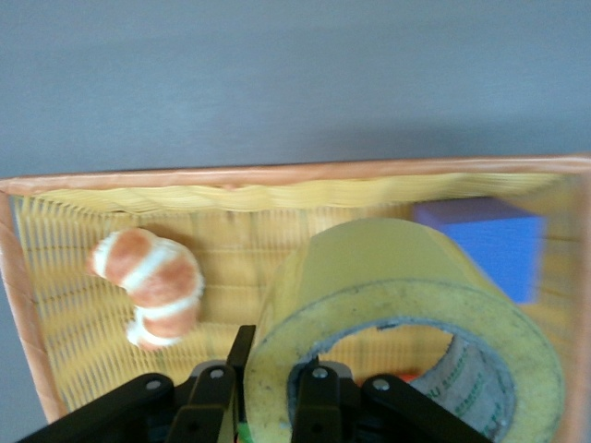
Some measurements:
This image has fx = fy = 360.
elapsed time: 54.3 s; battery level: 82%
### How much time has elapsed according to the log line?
54.3 s

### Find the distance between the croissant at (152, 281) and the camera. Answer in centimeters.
25.5 centimeters.

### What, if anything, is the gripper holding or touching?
It is gripping the rim of a roll of yellowish tape.

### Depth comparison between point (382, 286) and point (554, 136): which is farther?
Point (554, 136).

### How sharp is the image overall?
It is somewhat soft and slightly blurry.

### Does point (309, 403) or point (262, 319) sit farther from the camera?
Point (262, 319).

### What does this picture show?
A black gripper holds a large roll of yellowish tape over a woven basket that contains a toy-like croissant and a blue block, on a grey surface.

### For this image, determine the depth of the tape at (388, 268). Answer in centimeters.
11.1 centimeters.

